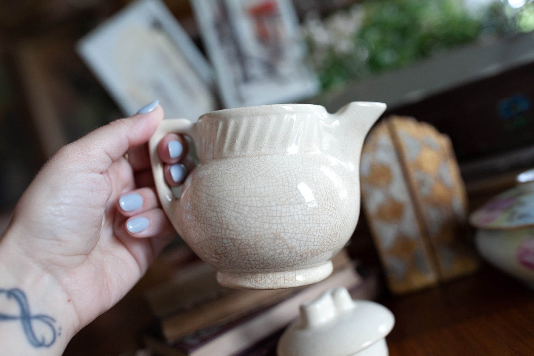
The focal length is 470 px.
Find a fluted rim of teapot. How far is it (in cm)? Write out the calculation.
Location: (266, 110)
Edge pixels: (200, 116), (324, 107)
Size in pixels = sqrt((324 - 200)**2 + (116 - 107)**2) = 124 px
True size ~ 8.1 cm
Distance from the camera = focal length * true size / size in pixels = 470 * 8.1 / 124 = 30.7 cm
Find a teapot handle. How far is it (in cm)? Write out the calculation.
Location: (159, 165)
Edge pixels: (171, 118), (174, 226)
Size in pixels = sqrt((174 - 171)**2 + (226 - 118)**2) = 108 px
True size ~ 8.3 cm
Distance from the camera = focal length * true size / size in pixels = 470 * 8.3 / 108 = 36.1 cm
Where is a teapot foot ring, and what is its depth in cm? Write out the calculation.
Location: (274, 278)
Edge pixels: (219, 282), (331, 273)
Size in pixels = sqrt((331 - 219)**2 + (282 - 273)**2) = 112 px
True size ~ 7.5 cm
Distance from the camera = focal length * true size / size in pixels = 470 * 7.5 / 112 = 31.5 cm
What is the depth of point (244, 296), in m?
0.41
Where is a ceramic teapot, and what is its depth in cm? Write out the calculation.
Location: (269, 190)
Edge pixels: (181, 235), (384, 108)
Size in pixels = sqrt((384 - 181)**2 + (235 - 108)**2) = 239 px
True size ~ 15.6 cm
Distance from the camera = focal length * true size / size in pixels = 470 * 15.6 / 239 = 30.7 cm
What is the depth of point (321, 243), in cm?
30.0
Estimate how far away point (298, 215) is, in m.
0.29
